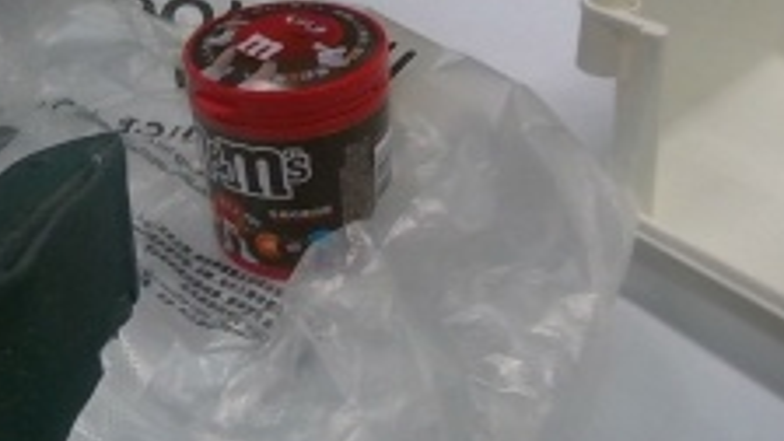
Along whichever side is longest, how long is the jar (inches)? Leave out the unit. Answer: 3.7
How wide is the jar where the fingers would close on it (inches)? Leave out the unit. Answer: 2.3
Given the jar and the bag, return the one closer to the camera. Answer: bag
